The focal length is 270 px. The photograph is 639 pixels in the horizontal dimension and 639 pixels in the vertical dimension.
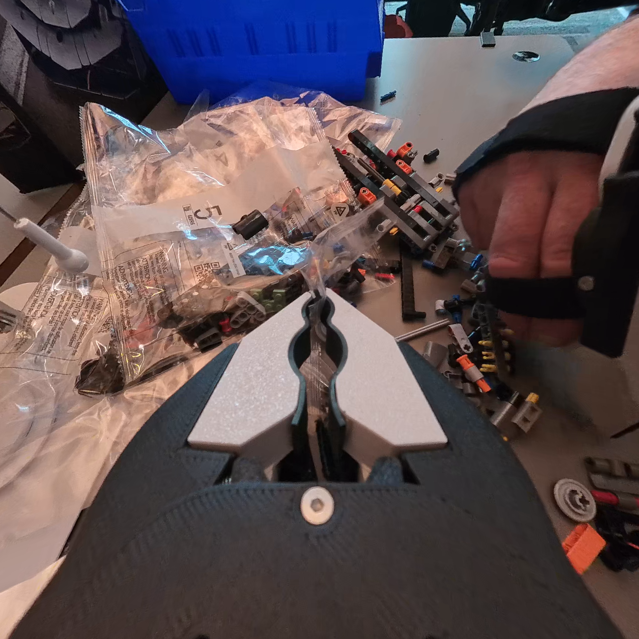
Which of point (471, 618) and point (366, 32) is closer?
point (471, 618)

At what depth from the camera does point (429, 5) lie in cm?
146.2

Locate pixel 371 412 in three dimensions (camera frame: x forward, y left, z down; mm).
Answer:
(71, -14, 24)

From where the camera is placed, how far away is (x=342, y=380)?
80 millimetres

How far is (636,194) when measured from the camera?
0.086m

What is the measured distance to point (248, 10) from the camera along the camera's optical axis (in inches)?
11.21

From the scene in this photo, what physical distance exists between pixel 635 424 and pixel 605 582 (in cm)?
8.7

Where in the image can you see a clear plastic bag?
(321, 249)

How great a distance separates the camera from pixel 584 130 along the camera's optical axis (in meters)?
0.104

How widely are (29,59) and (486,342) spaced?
460 millimetres

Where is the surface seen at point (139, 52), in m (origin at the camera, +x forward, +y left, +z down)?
(0.352, 0.237, -0.352)

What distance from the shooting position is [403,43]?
432 mm

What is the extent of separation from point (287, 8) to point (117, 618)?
17.30 inches

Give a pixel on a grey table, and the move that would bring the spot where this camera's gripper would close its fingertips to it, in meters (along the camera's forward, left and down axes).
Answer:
[449, 90], offset (0.204, -0.173, -0.289)

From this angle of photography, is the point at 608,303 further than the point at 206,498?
Yes

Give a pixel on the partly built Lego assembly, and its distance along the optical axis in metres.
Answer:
(401,193), 0.222 metres

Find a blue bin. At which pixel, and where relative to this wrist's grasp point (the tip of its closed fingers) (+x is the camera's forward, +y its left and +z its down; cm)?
(256, 45), offset (15.9, 7.4, -30.3)

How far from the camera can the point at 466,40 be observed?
1.385ft

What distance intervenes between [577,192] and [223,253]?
192 mm

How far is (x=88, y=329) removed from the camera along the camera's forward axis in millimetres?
194

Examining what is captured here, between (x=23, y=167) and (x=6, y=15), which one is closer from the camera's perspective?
(x=6, y=15)
